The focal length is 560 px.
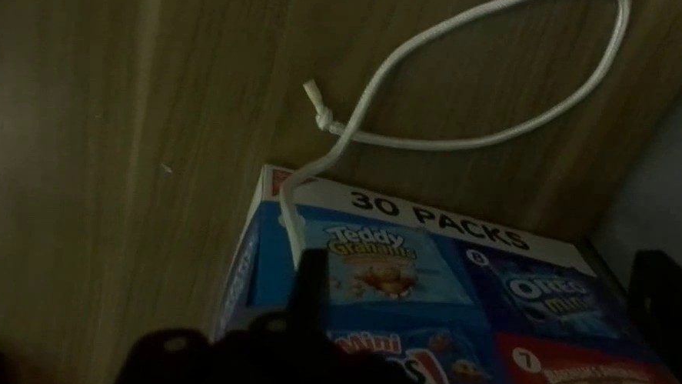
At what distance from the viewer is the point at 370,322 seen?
0.898 ft

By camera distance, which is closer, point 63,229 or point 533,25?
point 533,25

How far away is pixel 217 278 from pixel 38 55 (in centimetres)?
18.7

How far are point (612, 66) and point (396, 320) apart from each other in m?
0.208

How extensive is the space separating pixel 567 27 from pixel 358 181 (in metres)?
0.160

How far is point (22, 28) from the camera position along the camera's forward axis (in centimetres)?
30.8

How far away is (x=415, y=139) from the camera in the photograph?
0.361 meters

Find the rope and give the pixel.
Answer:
(450, 145)

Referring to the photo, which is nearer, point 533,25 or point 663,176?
point 533,25

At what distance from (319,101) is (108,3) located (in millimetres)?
122

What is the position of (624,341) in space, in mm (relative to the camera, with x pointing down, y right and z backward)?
(91, 172, -332)

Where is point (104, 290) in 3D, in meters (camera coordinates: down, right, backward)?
(0.071, -0.170, -0.419)

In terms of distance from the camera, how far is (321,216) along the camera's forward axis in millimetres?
333

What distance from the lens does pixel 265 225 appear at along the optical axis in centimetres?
30.7

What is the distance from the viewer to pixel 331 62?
32.8cm

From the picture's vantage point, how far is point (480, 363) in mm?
276

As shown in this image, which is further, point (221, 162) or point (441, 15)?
point (221, 162)

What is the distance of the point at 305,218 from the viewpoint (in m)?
0.325
